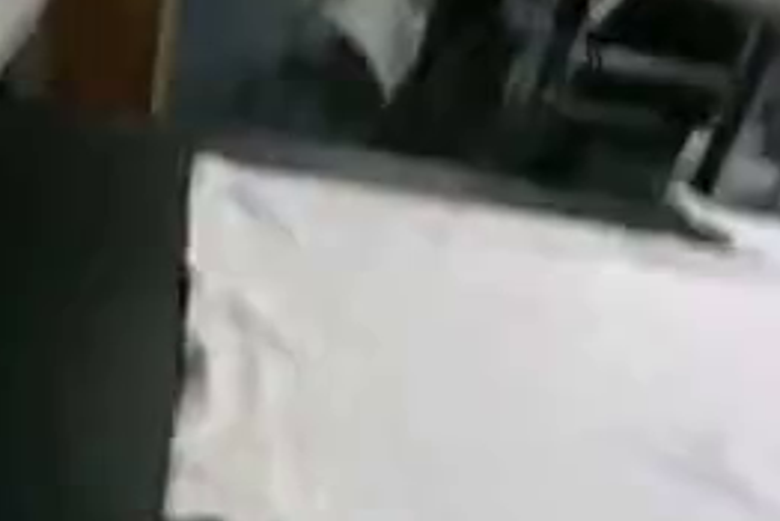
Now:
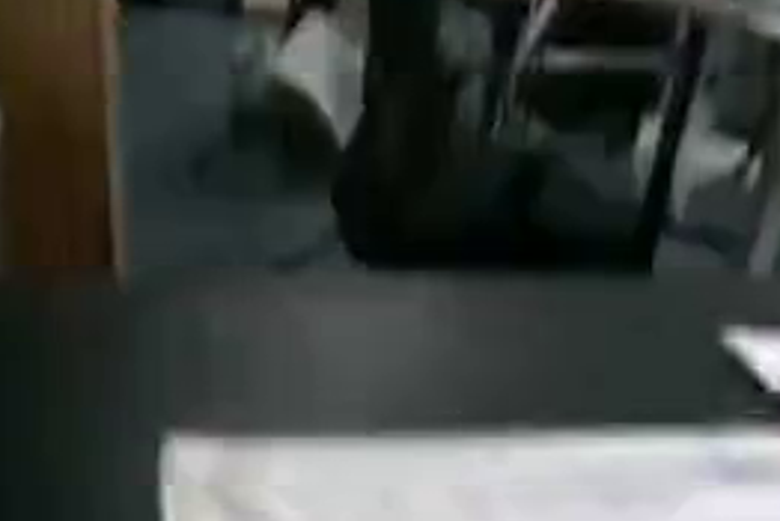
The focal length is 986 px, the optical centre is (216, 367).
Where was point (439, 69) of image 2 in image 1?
[500, 31]
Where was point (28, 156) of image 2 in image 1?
[79, 22]
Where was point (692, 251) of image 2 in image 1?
hidden
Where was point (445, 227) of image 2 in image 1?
hidden
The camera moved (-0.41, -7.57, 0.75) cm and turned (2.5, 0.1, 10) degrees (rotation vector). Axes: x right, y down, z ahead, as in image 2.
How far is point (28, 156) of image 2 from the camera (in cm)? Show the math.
In image 1: (79, 22)
Lens distortion: small
With the camera's turn undone = (79, 22) rotated by (-2.5, -0.1, -10) degrees = (26, 98)
Shift in y = 98 - 156 = -58 px
Pixels from centre = 98 - 367 = -269 px
Depth = (focal length * move down - pixels from centre * move ahead) / shift = (986 * (-7.57) - (-269) * 0.75) / (-58) = (-7464.02 - (-201.75)) / (-58) = -7262.27 / (-58) = 125.2 cm
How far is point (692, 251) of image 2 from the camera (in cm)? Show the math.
In image 1: hidden, so can't triangulate
Estimated depth ~ 272.7 cm
